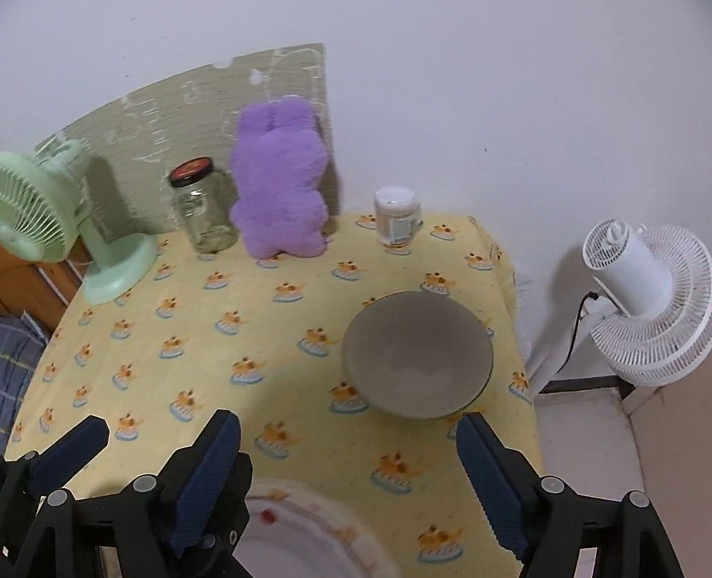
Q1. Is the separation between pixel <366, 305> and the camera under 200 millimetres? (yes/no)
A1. No

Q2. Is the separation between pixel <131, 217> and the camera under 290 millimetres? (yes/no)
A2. No

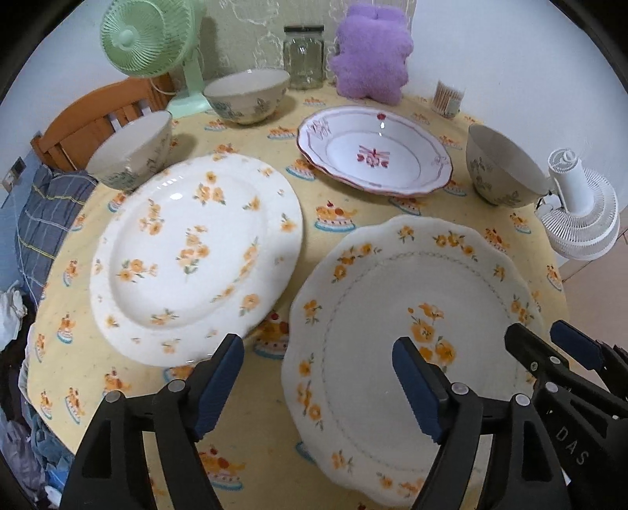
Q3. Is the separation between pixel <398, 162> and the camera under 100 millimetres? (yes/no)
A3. No

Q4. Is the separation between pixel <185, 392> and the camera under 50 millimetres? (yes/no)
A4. No

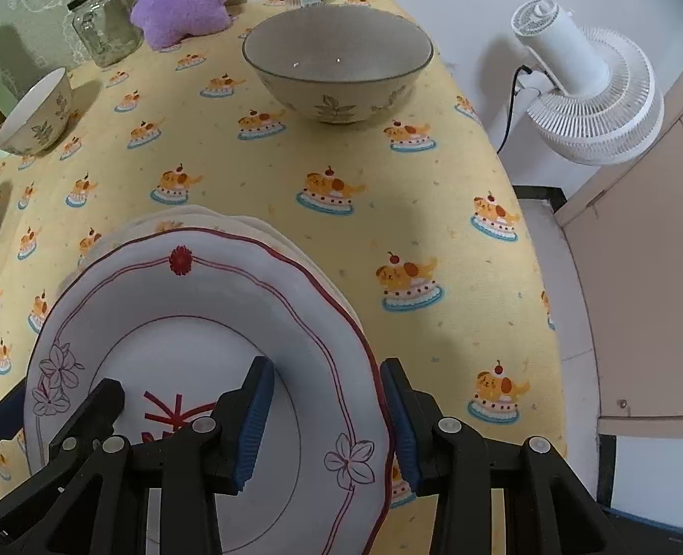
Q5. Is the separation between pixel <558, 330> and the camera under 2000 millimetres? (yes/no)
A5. Yes

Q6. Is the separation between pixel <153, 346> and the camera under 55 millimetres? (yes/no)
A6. No

